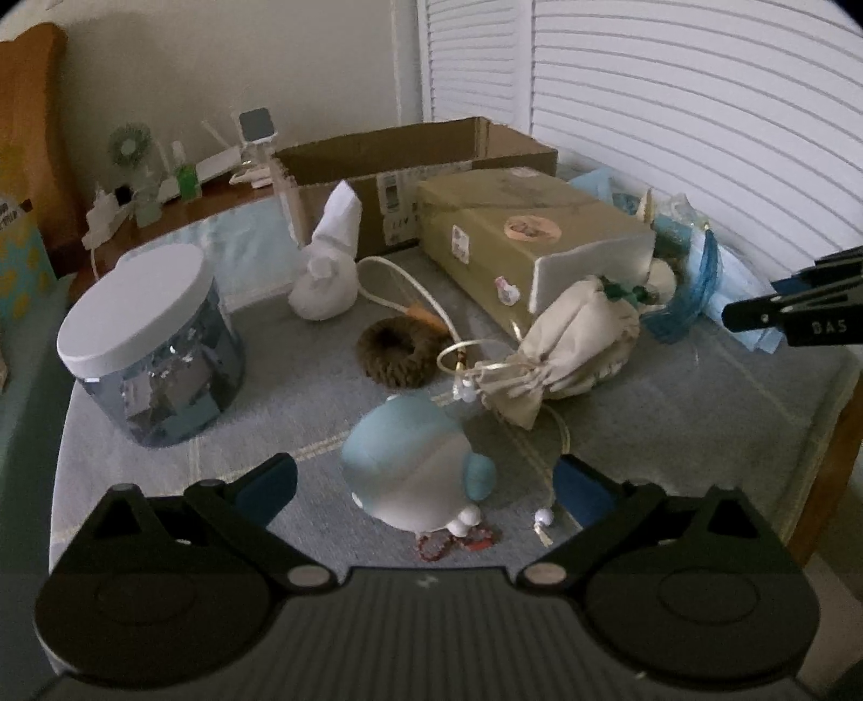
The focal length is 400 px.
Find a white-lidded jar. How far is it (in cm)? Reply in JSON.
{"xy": [148, 342], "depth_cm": 14.6}
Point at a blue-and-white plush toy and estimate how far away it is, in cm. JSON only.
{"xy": [411, 468], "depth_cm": 12.4}
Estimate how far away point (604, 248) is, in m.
0.186
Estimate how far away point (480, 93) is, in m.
0.654
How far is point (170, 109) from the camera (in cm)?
63.7
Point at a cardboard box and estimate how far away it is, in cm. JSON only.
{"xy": [370, 164], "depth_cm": 36.7}
